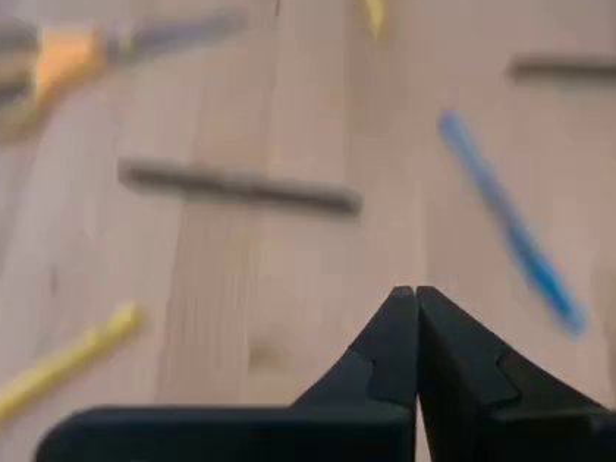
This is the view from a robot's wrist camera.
<question>Estimate the distance between the camera and the spot at pixel (122,295). Measure in cm.</question>
<answer>I'd estimate 24.8 centimetres.</answer>
<question>Let me check the distance from the spot at pixel (288,207) to the spot at pixel (465,140). Measure in cm.</question>
<answer>Close to 11.7 centimetres.</answer>
<question>What's the distance to the spot at pixel (465,140) from the camera position, in cm?</question>
<answer>Somewhere near 28.5 centimetres.</answer>
<question>depth from camera for the spot at pixel (60,351)
Measure in cm.</question>
<answer>Roughly 23.7 centimetres.</answer>
